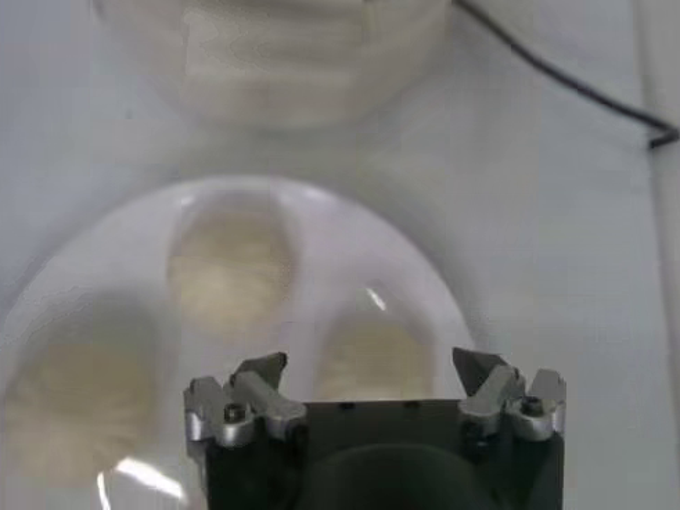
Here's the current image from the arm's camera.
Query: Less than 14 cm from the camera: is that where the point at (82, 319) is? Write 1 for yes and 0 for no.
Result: 0
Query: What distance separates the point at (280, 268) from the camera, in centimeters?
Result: Depth: 31.2 cm.
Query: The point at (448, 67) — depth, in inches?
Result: The camera is 15.4 in from the point at (448, 67).
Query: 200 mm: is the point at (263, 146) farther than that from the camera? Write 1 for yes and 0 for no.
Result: 1
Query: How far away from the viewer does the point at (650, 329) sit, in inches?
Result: It's about 13.7 in away.
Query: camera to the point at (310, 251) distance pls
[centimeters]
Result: Maybe 32.4 cm.
